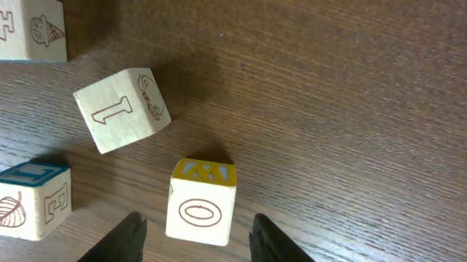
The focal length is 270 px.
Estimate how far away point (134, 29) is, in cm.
14.0
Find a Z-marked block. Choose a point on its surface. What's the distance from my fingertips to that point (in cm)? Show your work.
Where the fingertips would meet: at (195, 227), depth ≈ 9.5 cm
Z-marked block: at (28, 196), depth ≈ 13.3 cm
Ahead = object depth − fingertip depth = 13.3 − 9.5 = 3.8 cm
Right of the fingertips ≈ -8.3 cm
Down from the fingertips ≈ -0.1 cm
Straight-line distance = √(ahead² + right² + down²) = √(3.8² + (-8.3)² + (-0.1)²) = 9.1 cm
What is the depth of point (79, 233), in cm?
17.0
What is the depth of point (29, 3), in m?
0.118
